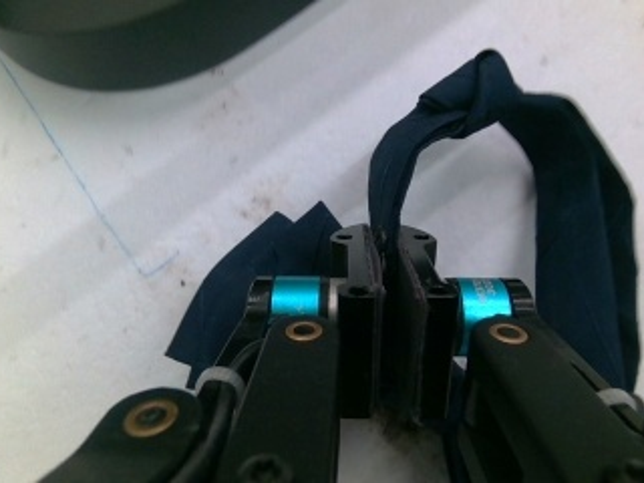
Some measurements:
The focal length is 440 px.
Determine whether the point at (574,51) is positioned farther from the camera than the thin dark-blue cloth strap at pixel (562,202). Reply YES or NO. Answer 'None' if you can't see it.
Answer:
YES
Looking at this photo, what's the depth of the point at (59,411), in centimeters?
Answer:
13.1 cm
